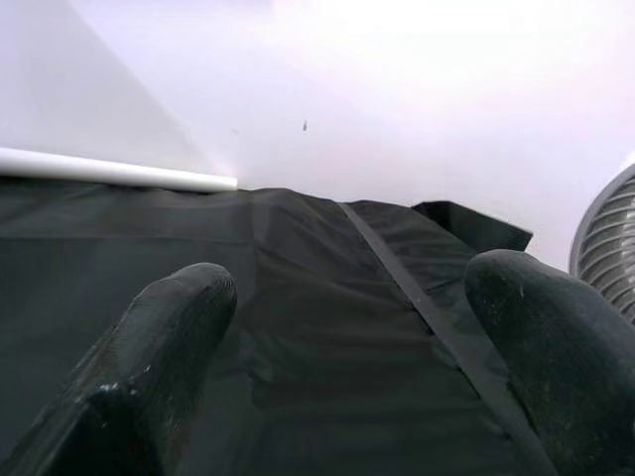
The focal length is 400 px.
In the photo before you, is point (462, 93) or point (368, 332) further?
point (462, 93)

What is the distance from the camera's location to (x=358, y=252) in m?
0.412

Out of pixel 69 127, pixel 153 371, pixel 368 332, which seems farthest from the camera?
pixel 69 127

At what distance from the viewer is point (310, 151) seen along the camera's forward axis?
60.6 cm

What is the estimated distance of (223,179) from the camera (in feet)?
1.888

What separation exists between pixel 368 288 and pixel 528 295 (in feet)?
0.844

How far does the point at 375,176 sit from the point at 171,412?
59.0 centimetres

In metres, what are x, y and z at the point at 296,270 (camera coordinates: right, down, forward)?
(-0.015, 0.032, 0.330)

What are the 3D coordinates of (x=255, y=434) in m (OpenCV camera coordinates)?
(-0.025, 0.087, 0.168)

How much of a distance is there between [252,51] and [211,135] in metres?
0.130

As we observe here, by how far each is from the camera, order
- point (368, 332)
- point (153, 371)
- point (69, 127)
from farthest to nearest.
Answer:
point (69, 127)
point (368, 332)
point (153, 371)

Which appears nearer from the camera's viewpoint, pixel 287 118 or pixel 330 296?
pixel 330 296

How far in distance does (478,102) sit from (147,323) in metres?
0.663

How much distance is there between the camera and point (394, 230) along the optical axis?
514 millimetres

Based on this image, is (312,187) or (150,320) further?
(312,187)

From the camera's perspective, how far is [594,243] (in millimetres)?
323

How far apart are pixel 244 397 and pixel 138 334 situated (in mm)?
138

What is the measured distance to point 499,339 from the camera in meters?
0.089

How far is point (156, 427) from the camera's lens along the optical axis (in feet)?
0.205

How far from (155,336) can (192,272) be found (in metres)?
0.026

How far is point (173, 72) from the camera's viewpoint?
1.779 ft

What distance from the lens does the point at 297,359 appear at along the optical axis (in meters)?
0.223

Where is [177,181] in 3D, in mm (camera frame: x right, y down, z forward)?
(-189, -68, 549)
